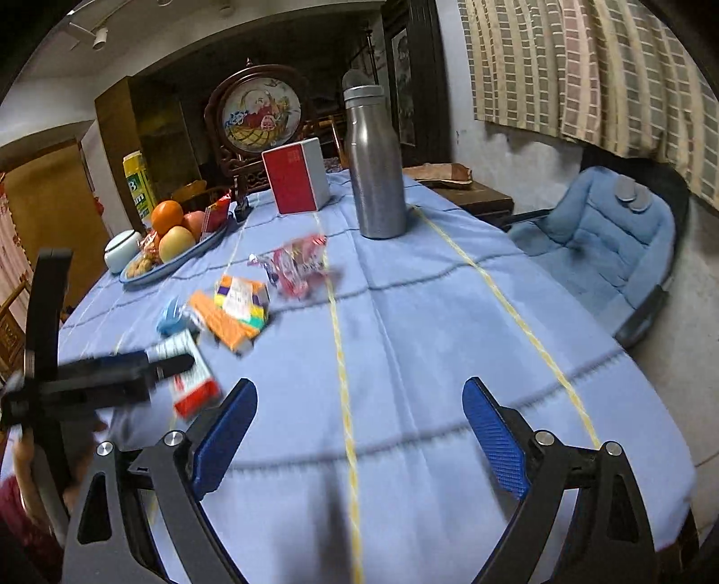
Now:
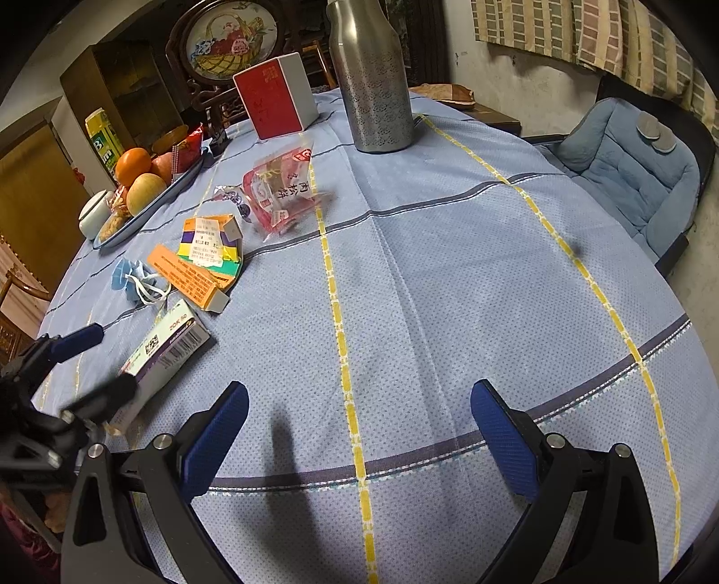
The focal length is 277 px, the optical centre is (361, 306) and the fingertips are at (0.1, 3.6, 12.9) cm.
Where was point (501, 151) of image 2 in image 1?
[474, 237]
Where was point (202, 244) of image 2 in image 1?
[235, 300]
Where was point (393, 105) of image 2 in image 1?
[391, 200]
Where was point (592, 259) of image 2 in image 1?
[532, 316]
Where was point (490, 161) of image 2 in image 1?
[462, 247]
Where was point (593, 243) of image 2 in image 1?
[534, 304]
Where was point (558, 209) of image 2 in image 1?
[510, 281]
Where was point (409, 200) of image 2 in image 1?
[397, 279]
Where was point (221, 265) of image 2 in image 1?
[249, 319]
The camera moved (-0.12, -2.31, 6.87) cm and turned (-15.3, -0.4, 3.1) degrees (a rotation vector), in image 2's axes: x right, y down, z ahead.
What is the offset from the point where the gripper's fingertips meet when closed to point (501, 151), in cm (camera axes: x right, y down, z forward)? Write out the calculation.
Same point in image 1: (474, 237)
Lens distortion: too large to triangulate
Depth by eye ≈ 21.3 cm
Right of the camera ≈ 13.7 cm
Down from the camera ≈ -15.1 cm
From the fingertips = (right, down, depth) − fingertips = (13.7, -15.1, 21.3) − (0.1, 3.6, 12.9) = (13.6, -18.7, 8.4) cm
Between the fingers? no
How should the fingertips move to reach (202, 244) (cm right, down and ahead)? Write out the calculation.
Same point in image 1: (235, 300)
Lens distortion: too large to triangulate
Depth by eye ≈ 21.2 cm
Right of the camera ≈ -14.1 cm
Down from the camera ≈ -5.5 cm
From the fingertips = (right, down, depth) − fingertips = (-14.1, -5.5, 21.2) − (0.1, 3.6, 12.9) = (-14.2, -9.1, 8.3) cm
Between the fingers? no
